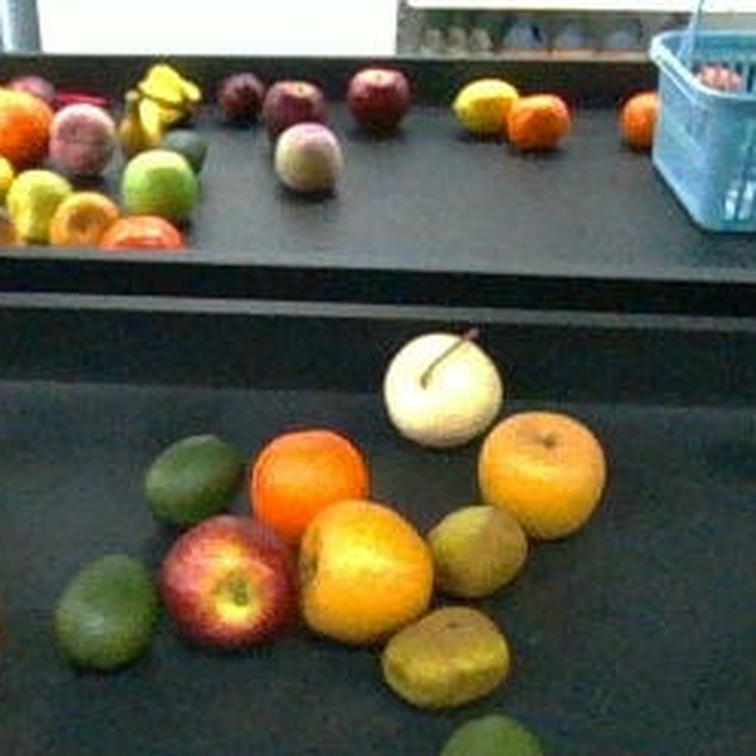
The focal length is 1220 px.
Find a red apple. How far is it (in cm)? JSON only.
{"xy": [221, 580], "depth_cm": 71.2}
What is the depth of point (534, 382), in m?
1.014
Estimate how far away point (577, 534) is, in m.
0.846
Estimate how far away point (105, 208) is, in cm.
132.1
